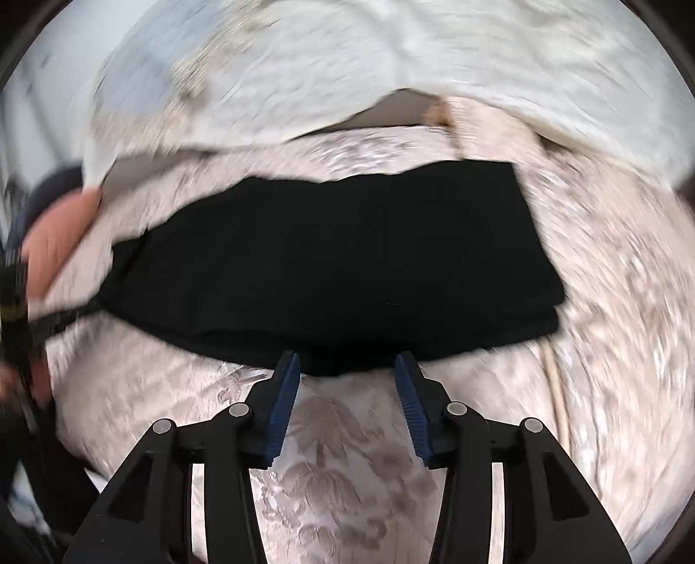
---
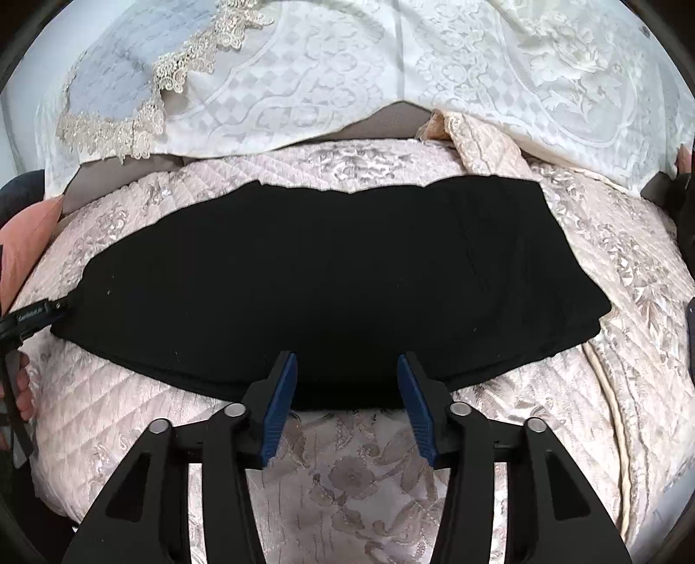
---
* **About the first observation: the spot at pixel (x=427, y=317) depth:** 0.161 meters
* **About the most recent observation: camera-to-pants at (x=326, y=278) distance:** 0.185 meters
